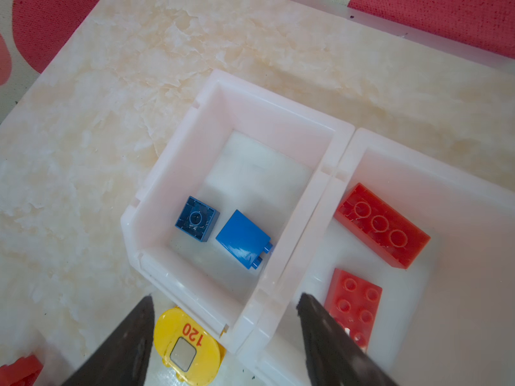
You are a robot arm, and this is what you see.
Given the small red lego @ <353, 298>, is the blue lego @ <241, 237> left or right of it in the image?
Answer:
left
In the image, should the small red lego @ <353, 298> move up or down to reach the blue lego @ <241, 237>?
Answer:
up
